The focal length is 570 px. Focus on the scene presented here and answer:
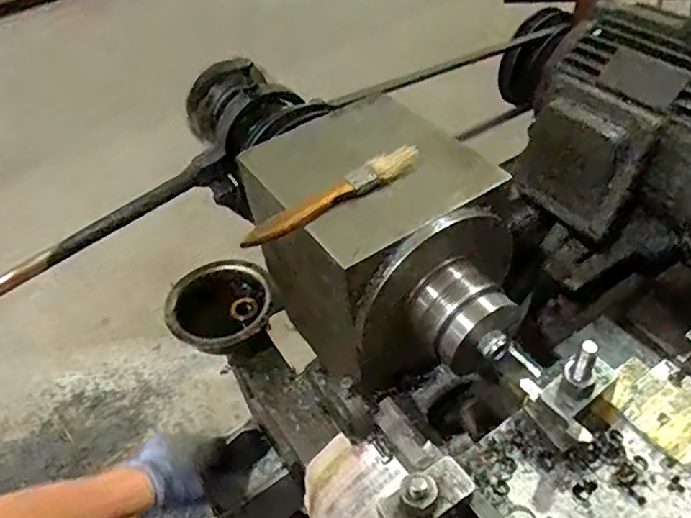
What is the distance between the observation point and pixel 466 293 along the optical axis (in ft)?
1.342

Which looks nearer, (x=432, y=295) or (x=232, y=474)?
(x=432, y=295)

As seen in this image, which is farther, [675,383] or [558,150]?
[558,150]

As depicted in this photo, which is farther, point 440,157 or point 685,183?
point 440,157

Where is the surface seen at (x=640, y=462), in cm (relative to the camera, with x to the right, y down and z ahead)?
(19.1, 13.1, 36.8)

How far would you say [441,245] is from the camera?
41.3 centimetres

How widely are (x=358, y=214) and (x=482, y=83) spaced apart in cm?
23.1

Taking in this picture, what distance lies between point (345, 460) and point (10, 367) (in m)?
1.430

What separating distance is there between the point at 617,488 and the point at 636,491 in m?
0.011

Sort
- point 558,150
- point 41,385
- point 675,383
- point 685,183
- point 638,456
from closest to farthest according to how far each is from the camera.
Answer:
point 638,456, point 675,383, point 685,183, point 558,150, point 41,385

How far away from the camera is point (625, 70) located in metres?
0.574

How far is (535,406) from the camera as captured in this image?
386 mm

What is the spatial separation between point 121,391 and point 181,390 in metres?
0.157

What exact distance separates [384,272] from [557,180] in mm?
327

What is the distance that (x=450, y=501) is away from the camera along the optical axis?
1.070 ft

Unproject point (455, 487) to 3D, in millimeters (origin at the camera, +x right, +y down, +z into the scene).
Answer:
(64, 132, 330)

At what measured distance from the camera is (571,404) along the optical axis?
0.359 metres

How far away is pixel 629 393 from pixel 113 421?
1.385 metres

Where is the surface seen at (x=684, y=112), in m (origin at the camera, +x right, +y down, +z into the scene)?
(0.321, -0.139, 0.541)

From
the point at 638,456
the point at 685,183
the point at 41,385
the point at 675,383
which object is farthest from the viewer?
the point at 41,385

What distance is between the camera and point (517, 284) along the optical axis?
0.685 metres

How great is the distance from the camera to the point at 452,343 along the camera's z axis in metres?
0.399

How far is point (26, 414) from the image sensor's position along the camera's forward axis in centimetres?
148.4
